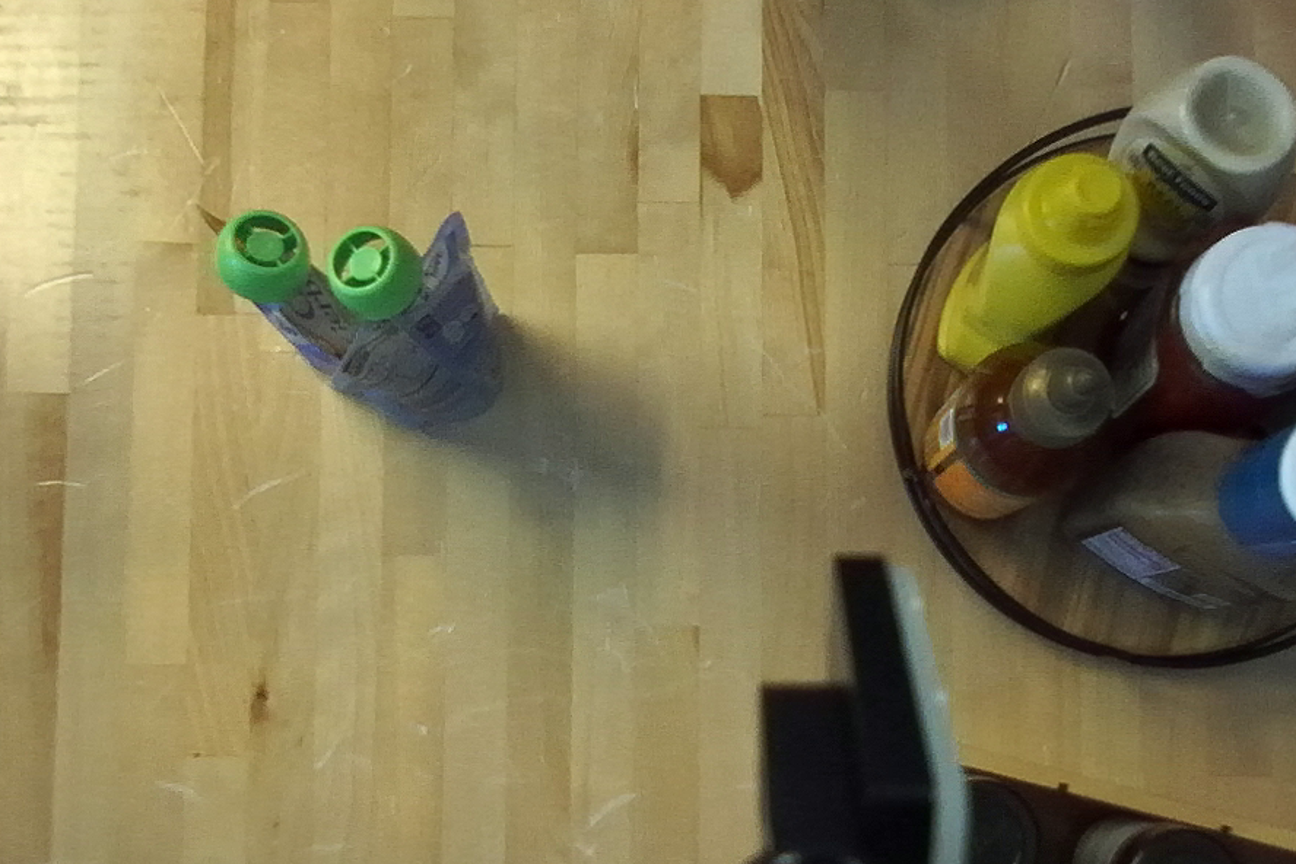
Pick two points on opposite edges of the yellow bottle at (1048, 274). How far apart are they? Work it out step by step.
Real size ≈ 4.1 cm
Edge pixels: (989, 237), (1087, 298)
Apparent size = √((1087 - 989)² + (298 - 237)²) = 115 px
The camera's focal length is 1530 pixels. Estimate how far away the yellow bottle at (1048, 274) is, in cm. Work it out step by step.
Depth = focal length × real size / apparent size = 1530 × 4.1 / 115 = 54.5 cm
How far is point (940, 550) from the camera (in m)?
0.662
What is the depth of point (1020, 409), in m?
0.517
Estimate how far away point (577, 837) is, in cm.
67.2
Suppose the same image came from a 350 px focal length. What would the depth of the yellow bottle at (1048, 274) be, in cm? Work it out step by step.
Depth = focal length × real size / apparent size = 350 × 4.1 / 115 = 12.5 cm
